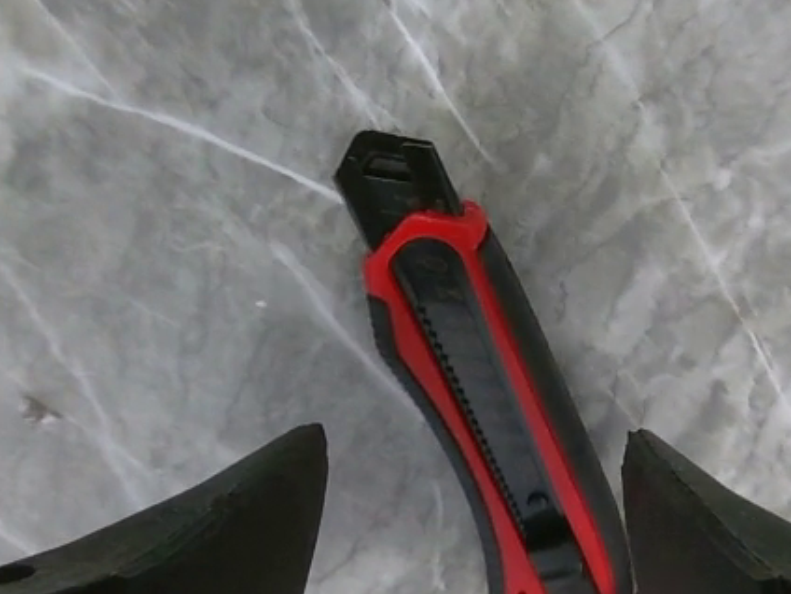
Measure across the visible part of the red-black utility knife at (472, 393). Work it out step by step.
True size ≈ 3.2 cm
Endpoints: (423, 415), (553, 357)
Apparent size = √((553 − 423)² + (415 − 357)²) = 142 px
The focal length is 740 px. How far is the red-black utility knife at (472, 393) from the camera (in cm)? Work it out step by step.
Depth = focal length × true size / apparent size = 740 × 3.2 / 142 = 16.7 cm
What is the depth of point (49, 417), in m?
0.18
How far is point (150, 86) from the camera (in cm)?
13.8
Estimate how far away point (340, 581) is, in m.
0.22
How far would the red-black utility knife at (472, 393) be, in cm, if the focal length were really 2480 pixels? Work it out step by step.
Depth = focal length × true size / apparent size = 2480 × 3.2 / 142 = 55.9 cm
